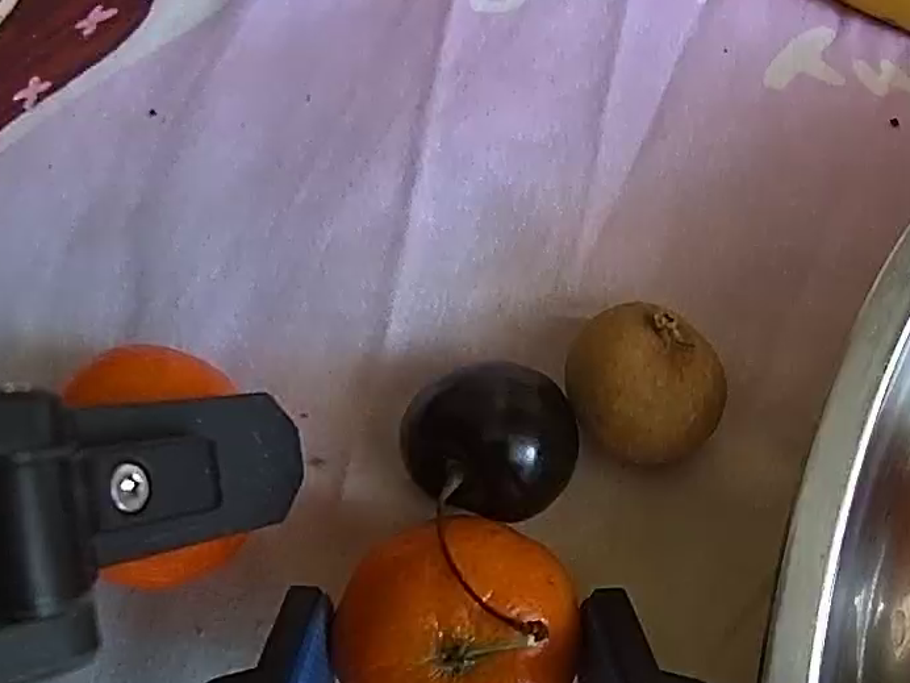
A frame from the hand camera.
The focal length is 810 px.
Question: What's the depth of the small brown fruit at (641, 367) in this frame in inches? Format: JSON
Answer: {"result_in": 4.8}

Question: Depth estimate for the cartoon-print cloth at (34, 53), please. Give it in inches. Format: JSON
Answer: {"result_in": 6.8}

Question: Does the small brown fruit at (641, 367) measure wider than 2.1 inches across? Format: JSON
Answer: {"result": false}

Question: Range to the dark purple fruit at (487, 433) in inches? Format: JSON
Answer: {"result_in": 4.8}

Question: please estimate depth for the tangerine at (458, 617)
Give it in inches. Format: JSON
Answer: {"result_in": 4.2}

